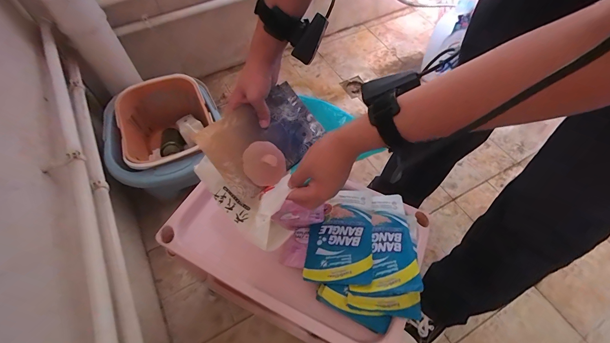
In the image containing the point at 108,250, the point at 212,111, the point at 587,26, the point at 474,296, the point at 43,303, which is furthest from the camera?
the point at 212,111

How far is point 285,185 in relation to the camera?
46.1 centimetres

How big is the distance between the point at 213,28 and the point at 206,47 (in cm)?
6.9

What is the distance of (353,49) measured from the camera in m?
1.361

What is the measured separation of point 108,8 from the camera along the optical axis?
824 millimetres

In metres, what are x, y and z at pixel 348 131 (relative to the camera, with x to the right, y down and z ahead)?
(0.053, -0.048, 0.366)

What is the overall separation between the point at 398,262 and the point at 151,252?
689 millimetres

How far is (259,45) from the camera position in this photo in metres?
0.431

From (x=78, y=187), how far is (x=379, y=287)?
54.8 cm

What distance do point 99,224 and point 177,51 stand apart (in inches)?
28.34

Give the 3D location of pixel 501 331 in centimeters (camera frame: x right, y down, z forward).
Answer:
(48.3, 39.3, 73.9)

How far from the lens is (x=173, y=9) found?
3.184ft

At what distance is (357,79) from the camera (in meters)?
1.257

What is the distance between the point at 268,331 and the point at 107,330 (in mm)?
398

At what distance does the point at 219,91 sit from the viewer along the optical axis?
117.7 cm

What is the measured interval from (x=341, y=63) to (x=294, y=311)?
106.9 cm

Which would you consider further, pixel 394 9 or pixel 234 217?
pixel 394 9

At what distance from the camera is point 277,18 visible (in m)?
0.415

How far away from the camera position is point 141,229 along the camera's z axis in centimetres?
86.1

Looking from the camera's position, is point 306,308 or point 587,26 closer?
point 587,26

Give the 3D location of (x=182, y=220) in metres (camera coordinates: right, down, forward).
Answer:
(-0.225, 0.091, 0.554)

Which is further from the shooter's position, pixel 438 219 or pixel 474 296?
pixel 438 219

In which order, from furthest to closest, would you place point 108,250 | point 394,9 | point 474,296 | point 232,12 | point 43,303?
point 394,9, point 232,12, point 474,296, point 108,250, point 43,303
